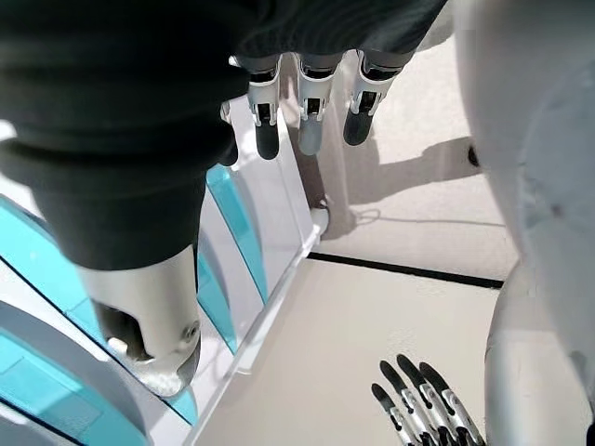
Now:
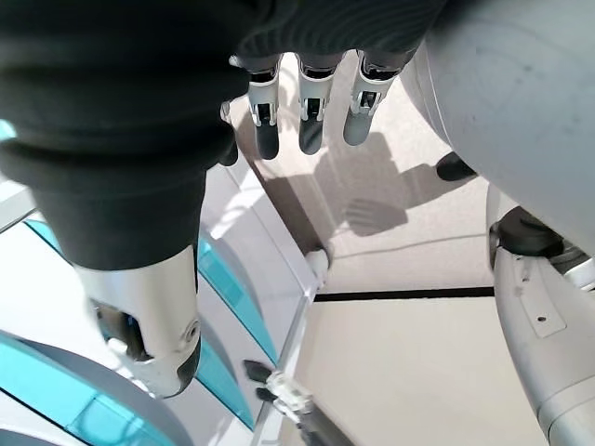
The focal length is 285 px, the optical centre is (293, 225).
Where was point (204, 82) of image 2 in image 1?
on the gripper
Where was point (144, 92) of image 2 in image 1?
on the gripper
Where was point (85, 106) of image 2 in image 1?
on the gripper
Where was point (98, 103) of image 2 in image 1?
on the gripper
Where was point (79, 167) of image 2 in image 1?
on the gripper
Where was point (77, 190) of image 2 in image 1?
on the gripper
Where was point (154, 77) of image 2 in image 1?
on the gripper
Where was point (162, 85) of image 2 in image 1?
on the gripper
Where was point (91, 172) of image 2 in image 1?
on the gripper
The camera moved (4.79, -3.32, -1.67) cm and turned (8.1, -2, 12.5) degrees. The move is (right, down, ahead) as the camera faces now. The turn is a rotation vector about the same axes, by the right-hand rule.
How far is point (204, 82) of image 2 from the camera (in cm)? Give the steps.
Match in image 1: it moves with the camera, so can't triangulate
Estimated depth ≈ 5.3 cm
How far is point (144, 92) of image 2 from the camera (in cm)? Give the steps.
Match in image 1: it moves with the camera, so can't triangulate
Estimated depth ≈ 4.8 cm
